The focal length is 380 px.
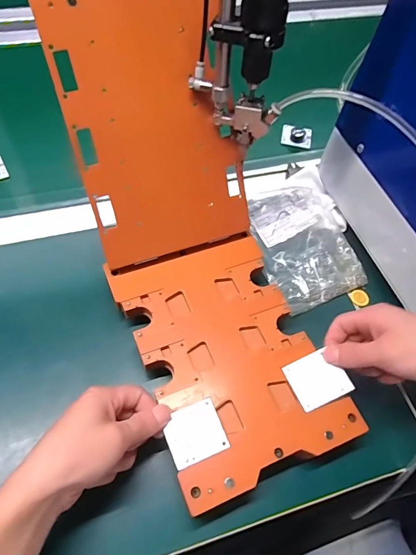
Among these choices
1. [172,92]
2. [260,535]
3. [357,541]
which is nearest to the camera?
[172,92]

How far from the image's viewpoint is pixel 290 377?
0.342 meters

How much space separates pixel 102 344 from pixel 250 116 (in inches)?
10.30

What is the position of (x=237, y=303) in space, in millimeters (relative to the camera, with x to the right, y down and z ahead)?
(30, 26, 381)

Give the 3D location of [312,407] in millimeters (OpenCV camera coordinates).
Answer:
(92, 115, 329)

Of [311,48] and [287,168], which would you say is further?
[311,48]

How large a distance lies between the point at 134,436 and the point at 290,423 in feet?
0.440

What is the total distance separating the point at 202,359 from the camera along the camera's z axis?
34.7 cm

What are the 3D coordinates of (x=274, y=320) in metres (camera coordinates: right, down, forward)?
(0.066, 0.043, 0.373)

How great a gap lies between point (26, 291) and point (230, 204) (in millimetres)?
241

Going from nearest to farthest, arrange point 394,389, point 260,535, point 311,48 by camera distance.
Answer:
point 394,389 < point 260,535 < point 311,48

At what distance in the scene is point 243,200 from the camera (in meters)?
0.403

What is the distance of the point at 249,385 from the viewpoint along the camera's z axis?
1.108 ft

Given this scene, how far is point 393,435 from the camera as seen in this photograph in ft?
1.203

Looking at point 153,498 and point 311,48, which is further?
point 311,48

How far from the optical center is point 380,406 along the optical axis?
14.86 inches

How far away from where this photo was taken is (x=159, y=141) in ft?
1.176

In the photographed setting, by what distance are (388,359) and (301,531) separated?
0.360 metres

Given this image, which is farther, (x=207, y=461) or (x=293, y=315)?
(x=293, y=315)

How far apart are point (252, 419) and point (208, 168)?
24.3 cm

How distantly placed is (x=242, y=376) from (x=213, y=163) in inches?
8.24

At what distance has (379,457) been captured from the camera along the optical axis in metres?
0.356

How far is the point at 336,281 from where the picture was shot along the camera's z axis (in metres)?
0.434
